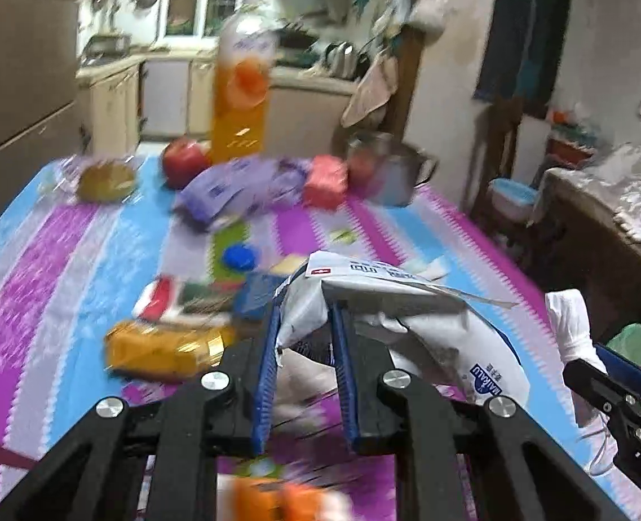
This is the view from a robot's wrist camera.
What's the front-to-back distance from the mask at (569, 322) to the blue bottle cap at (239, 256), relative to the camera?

about 205 mm

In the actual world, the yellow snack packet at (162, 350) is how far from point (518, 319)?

about 397 mm

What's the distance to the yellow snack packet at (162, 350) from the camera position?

about 228 mm

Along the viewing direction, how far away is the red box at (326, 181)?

about 510 mm

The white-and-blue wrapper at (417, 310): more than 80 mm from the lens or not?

yep

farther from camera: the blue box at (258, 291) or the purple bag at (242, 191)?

the purple bag

